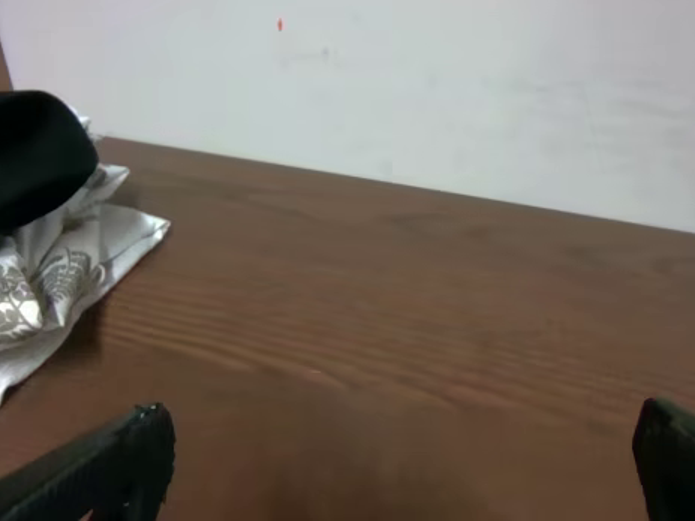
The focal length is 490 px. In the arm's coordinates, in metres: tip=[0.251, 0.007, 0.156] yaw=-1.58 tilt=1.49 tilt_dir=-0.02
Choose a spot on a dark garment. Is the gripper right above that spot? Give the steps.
Dark garment: at (5, 153)
Where the gripper would land: below the picture
Error right in the picture ≈ -0.224 m
Error up in the picture ≈ 0.207 m
Picture right, in the arm's axes = (cos(yaw), sin(yaw)) = (cos(-1.58), sin(-1.58)) = (-0.009, -1.000)
Picture up, in the arm's axes = (-sin(yaw), cos(yaw)) = (1.000, -0.009)
Move = error right × picture right + error up × picture up = -0.224 × (-0.009, -1.000) + 0.207 × (1.000, -0.009) = (0.209, 0.222) m
New position = tip + move = (0.251, 0.007) + (0.209, 0.222) = (0.460, 0.229) m
Length of the move = √(0.209² + 0.222²) = 0.305 m
Lined up (within 0.02 m)? 0.305 ≥ 0.02, so no
